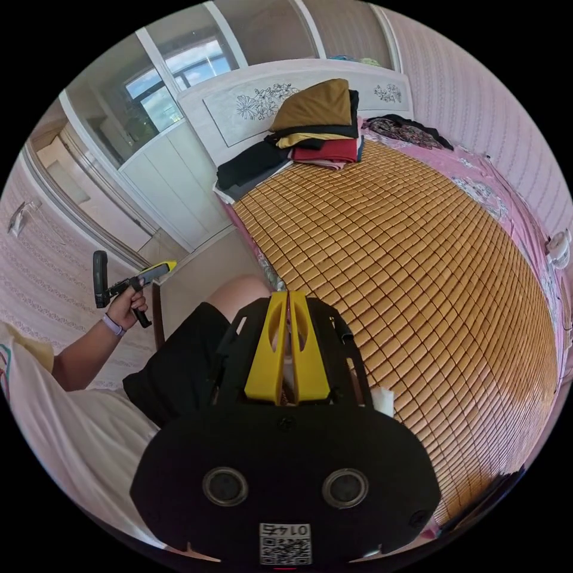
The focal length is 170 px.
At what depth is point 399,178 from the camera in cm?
47.8

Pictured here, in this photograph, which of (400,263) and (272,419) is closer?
(272,419)

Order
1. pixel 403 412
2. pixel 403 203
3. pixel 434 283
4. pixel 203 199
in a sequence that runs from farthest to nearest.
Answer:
pixel 203 199 > pixel 403 203 > pixel 434 283 > pixel 403 412

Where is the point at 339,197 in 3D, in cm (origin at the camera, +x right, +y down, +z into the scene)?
(18.4, -30.6, 49.1)

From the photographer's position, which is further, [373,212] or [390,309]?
[373,212]

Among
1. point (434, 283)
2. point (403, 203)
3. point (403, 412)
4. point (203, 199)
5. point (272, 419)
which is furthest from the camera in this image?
point (203, 199)

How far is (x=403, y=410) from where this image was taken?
0.236 m

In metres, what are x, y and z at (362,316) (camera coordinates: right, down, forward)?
(0.167, 0.055, 0.336)

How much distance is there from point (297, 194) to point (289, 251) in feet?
0.878

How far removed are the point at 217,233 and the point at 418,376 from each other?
166.6cm

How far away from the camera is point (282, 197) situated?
1.867ft

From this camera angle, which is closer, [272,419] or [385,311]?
[272,419]

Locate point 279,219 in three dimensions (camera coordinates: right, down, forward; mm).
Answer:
(-16, -228, 515)

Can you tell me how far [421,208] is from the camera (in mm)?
404

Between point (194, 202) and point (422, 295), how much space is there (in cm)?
143.3

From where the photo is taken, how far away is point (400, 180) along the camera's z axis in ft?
1.547

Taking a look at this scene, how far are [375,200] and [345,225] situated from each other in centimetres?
16.5

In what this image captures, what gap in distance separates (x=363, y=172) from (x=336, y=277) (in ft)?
1.648

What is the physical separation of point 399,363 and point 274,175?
0.820 metres

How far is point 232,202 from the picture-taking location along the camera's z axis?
63.8 centimetres

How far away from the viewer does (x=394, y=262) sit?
364mm

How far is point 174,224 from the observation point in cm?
113.0

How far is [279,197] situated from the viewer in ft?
1.875
